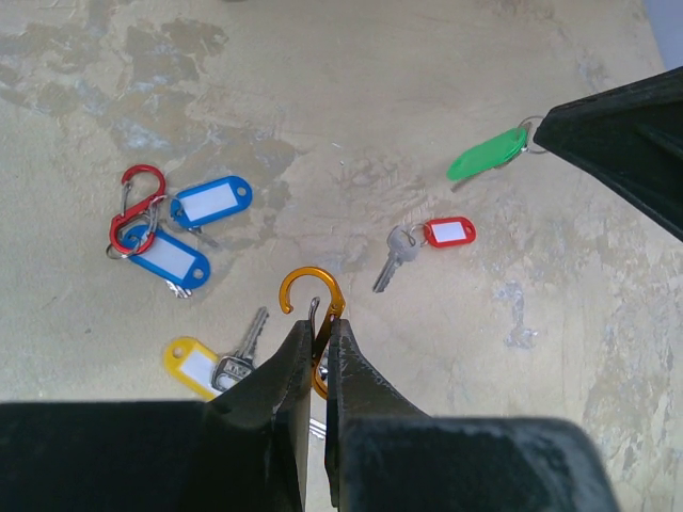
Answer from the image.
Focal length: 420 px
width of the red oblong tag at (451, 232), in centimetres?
2.1 centimeters
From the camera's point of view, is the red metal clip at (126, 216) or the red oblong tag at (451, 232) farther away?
the red oblong tag
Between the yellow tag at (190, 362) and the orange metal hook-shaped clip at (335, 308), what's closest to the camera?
the orange metal hook-shaped clip
